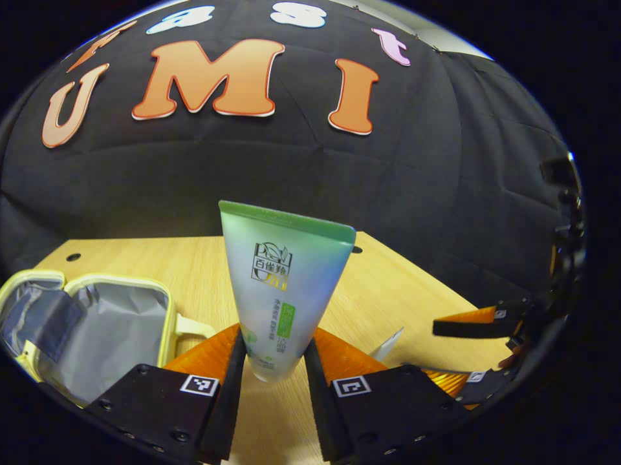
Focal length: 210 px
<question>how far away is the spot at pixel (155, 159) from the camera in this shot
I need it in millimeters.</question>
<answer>Approximately 402 mm.</answer>
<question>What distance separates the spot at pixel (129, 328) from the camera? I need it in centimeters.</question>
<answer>Approximately 20.2 cm.</answer>
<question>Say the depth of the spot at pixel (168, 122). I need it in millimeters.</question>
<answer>Approximately 367 mm.</answer>
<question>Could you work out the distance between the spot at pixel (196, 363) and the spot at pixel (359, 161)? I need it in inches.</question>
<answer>Approximately 27.2 in.</answer>
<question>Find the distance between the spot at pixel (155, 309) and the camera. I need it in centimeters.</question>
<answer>Approximately 25.3 cm.</answer>
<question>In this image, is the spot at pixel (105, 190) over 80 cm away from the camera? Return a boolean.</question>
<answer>False</answer>
